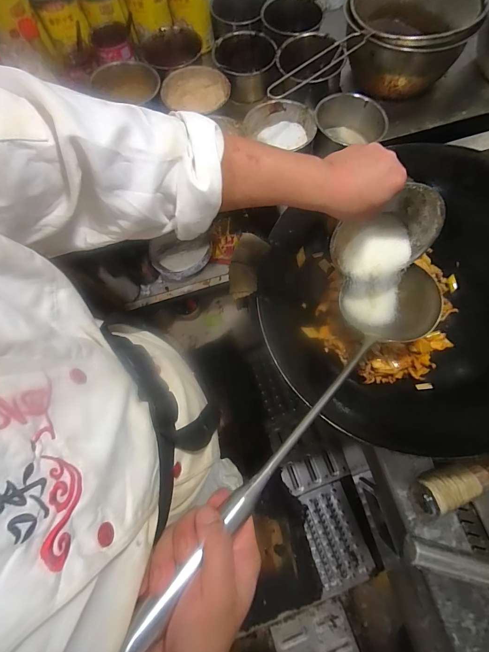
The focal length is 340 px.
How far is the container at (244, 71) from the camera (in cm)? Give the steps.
Edge pixels: (246, 30), (246, 104)
Actual size: about 18.7 cm
Apparent size = 104 - 30 = 74 px
Distance = focal length * actual size / apparent size = 340 * 18.7 / 74 = 85.9 cm
